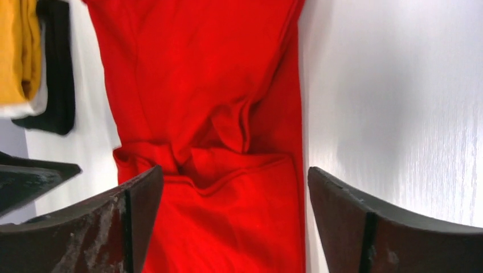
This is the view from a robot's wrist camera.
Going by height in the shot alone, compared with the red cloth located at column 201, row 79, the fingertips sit lower.
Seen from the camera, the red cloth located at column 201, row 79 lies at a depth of 23.5 cm.
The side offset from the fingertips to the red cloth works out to 3.4 cm left.
